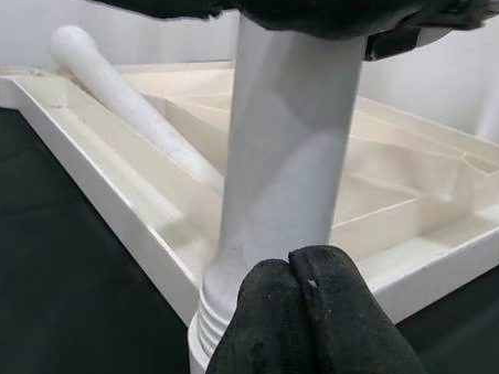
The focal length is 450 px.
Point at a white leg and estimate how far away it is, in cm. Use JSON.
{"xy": [296, 78], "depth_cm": 12.2}
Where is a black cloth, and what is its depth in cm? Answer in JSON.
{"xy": [50, 367], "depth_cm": 19.5}
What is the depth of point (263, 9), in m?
0.079
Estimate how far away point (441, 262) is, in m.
0.230
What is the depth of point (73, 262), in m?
0.260
